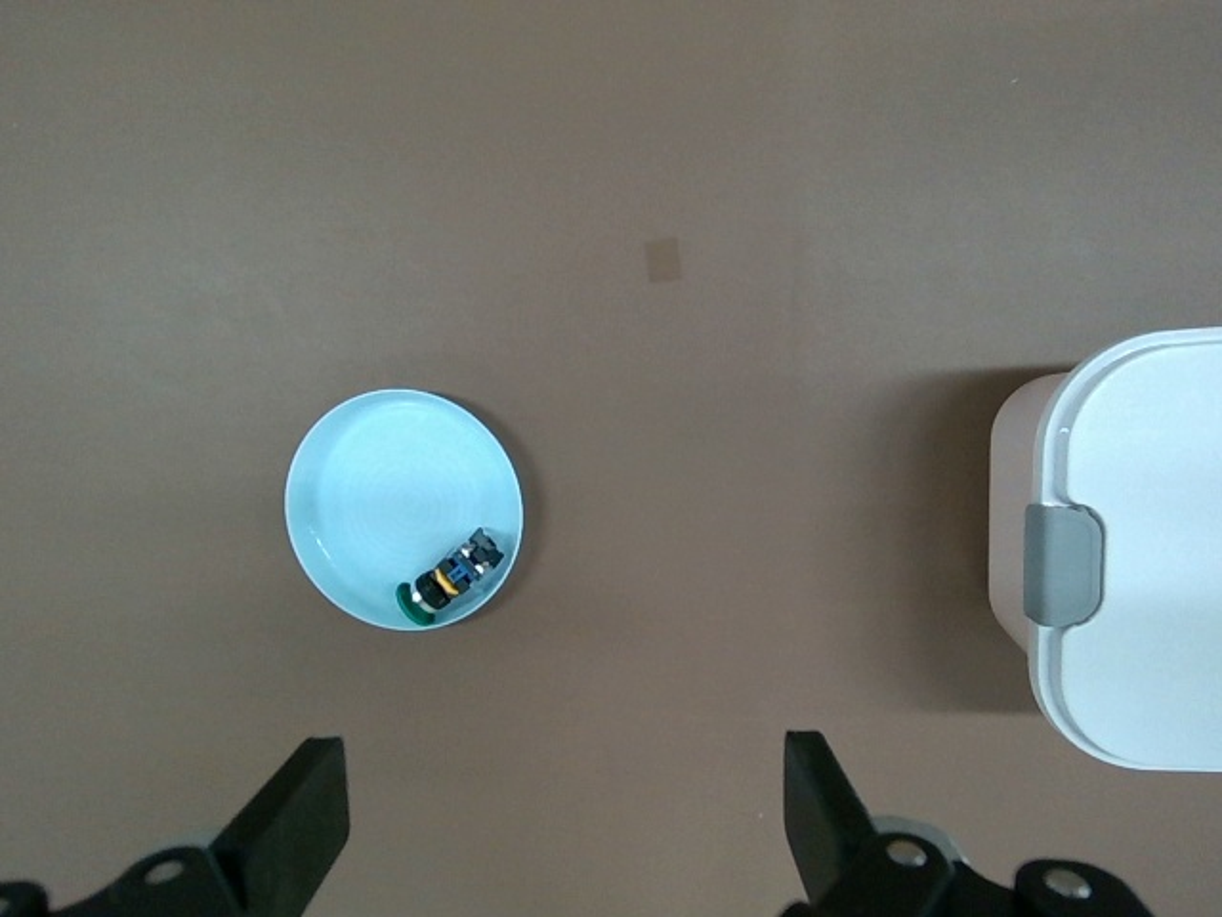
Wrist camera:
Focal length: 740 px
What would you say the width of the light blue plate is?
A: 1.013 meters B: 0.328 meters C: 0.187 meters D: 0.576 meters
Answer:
C
